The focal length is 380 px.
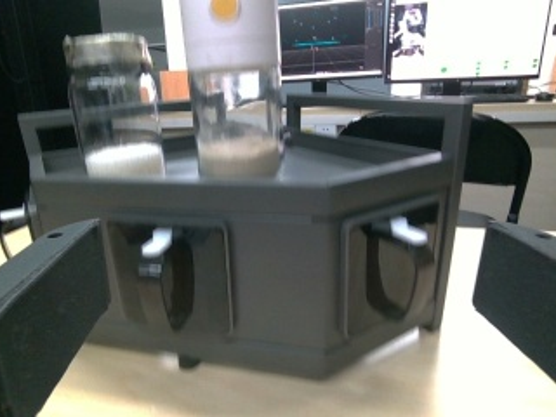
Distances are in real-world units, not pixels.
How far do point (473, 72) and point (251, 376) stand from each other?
1.777m

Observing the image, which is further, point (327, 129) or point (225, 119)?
point (327, 129)

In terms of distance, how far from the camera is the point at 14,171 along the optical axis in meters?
1.452

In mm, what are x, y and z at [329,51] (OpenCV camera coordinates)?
(238, -740, 1793)

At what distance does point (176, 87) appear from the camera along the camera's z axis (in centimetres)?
415.9

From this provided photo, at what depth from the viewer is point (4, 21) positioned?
1.336m

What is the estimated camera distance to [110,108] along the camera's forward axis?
0.854 feet

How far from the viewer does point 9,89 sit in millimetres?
1414

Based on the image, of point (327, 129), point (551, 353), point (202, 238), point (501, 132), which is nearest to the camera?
point (551, 353)

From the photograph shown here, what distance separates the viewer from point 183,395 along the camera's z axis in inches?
8.60

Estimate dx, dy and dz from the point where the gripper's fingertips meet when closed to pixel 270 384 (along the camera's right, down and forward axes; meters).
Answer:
(-0.007, 0.097, 0.113)

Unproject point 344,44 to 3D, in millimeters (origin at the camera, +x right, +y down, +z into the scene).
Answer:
(307, -762, 1771)

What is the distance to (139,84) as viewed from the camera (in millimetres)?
268

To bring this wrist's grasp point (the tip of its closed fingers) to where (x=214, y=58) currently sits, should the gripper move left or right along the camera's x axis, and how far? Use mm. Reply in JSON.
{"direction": "left", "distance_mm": 41}

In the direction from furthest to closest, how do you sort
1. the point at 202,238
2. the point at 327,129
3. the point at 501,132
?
1. the point at 327,129
2. the point at 501,132
3. the point at 202,238

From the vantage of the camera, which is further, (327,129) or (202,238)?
(327,129)

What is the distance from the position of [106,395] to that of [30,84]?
1545mm

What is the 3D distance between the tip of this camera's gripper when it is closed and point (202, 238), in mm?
110

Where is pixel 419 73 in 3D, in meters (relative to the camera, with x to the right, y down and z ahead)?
(0.618, -0.591, 1.692)

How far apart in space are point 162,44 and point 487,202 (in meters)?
4.310

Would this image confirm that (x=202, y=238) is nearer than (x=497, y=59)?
Yes

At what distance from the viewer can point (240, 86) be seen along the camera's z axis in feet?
0.780

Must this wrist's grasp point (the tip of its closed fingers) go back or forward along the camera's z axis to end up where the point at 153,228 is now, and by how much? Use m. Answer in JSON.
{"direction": "forward", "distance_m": 0.104}

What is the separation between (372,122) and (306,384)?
0.838 metres

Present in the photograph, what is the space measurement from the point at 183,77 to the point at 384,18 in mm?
2973

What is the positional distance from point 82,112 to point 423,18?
1.730 m

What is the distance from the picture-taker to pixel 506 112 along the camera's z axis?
1.408m
